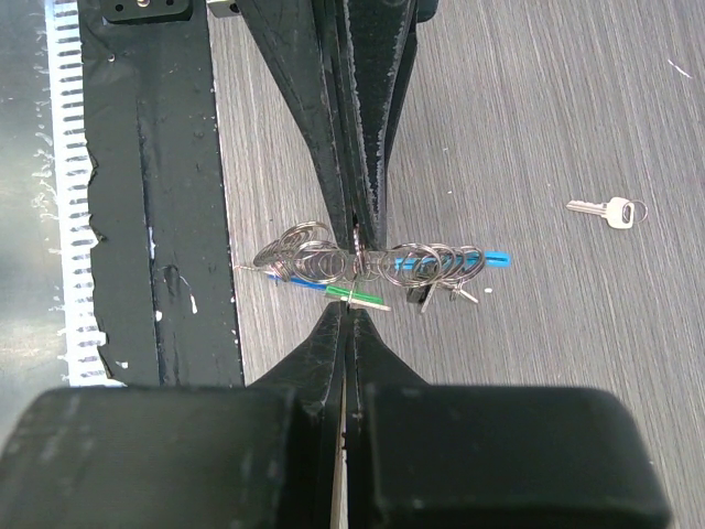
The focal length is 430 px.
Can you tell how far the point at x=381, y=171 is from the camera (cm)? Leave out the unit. 12.4
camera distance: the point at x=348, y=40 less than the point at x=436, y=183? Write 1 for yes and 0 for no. 1
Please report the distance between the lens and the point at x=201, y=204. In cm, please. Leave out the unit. 32.9
